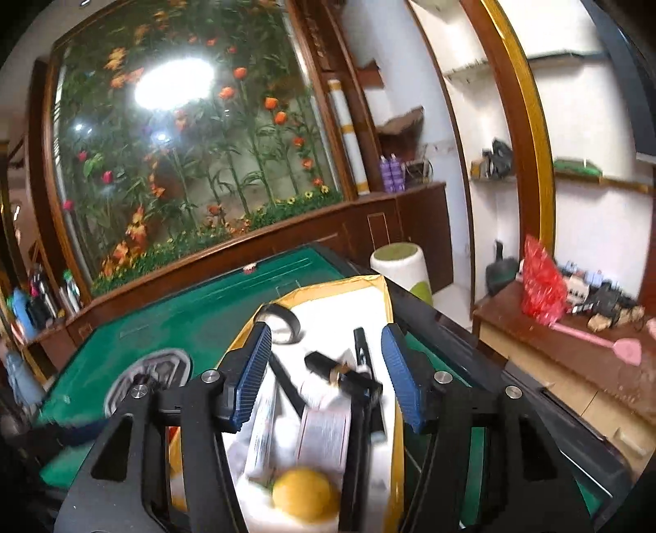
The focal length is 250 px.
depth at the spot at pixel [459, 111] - 34.4in
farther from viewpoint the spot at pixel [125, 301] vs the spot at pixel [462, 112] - the spot at pixel [125, 301]
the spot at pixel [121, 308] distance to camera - 45.9in
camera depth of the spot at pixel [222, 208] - 52.5in
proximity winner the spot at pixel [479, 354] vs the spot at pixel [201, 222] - the spot at pixel [479, 354]
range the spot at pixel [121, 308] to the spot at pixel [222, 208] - 35.4in
